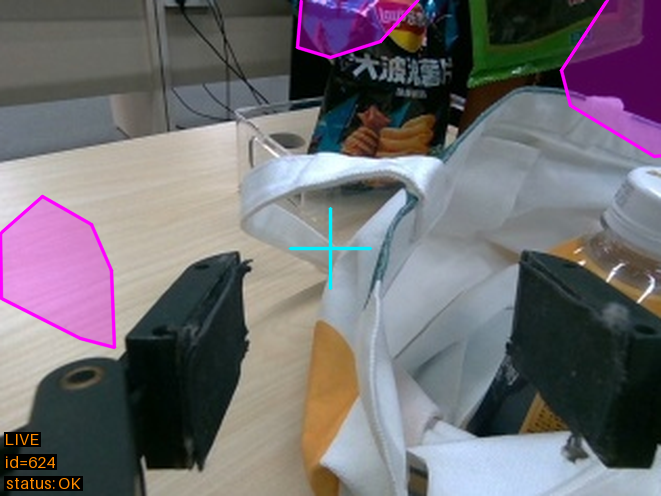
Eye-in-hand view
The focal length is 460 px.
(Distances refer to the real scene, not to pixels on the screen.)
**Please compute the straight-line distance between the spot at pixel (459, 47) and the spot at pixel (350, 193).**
17.0 cm

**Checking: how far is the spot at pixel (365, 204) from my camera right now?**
44.0 cm

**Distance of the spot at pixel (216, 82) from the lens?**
175.0 cm

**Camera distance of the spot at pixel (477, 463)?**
15.7 cm

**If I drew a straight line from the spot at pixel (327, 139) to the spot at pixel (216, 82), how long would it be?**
150.8 cm

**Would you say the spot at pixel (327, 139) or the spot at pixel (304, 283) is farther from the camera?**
the spot at pixel (327, 139)

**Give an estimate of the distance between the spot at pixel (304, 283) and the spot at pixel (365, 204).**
13.1 cm

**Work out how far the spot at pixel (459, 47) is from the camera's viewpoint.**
42.0 cm

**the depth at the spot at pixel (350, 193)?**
45.4 cm

